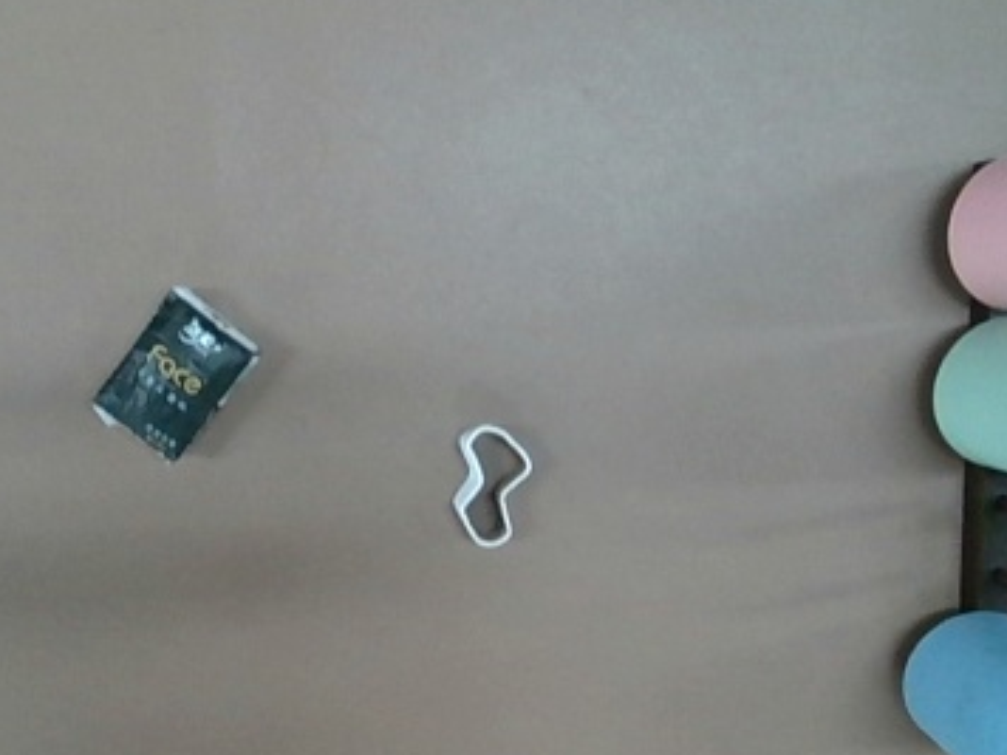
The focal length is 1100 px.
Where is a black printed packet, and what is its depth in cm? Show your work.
Location: (190, 357)
Edges: (131, 432), (220, 318)
Span in the image = √((220 - 131)² + (432 - 318)²) = 145 px
Real span ≈ 7.8 cm
Depth = focal length · real span / span in the image = 1100 · 7.8 / 145 = 59.2 cm
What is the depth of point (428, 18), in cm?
54.4
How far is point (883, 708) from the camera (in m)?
0.613
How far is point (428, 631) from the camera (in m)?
0.612
